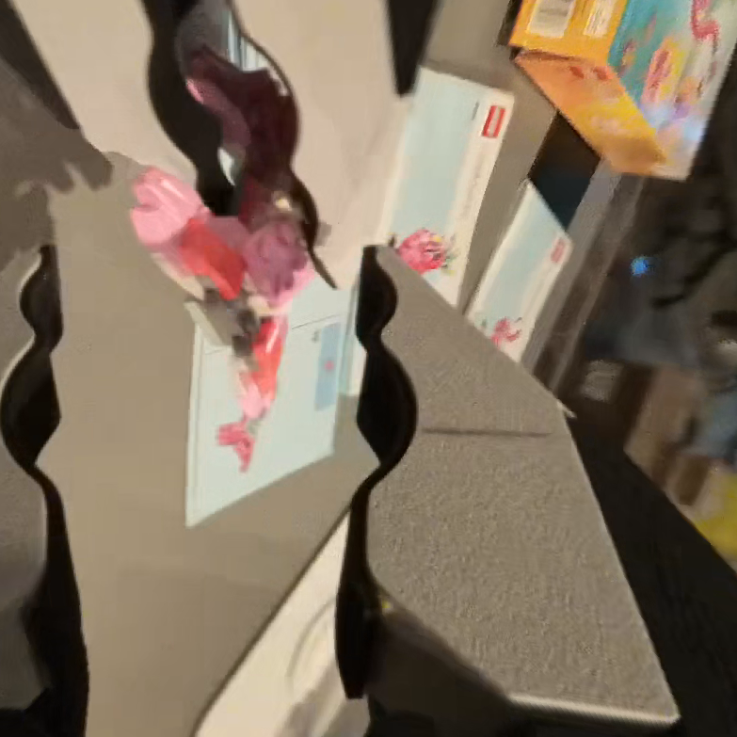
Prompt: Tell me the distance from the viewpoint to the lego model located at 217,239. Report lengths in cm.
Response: 14.8

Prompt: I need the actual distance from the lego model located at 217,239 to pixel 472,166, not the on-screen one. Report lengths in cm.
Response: 39.7

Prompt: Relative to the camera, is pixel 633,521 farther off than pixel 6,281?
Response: No.

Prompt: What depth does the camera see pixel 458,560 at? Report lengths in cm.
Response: 7.9

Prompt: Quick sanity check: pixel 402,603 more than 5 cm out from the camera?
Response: Yes.

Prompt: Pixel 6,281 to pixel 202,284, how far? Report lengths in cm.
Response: 4.6

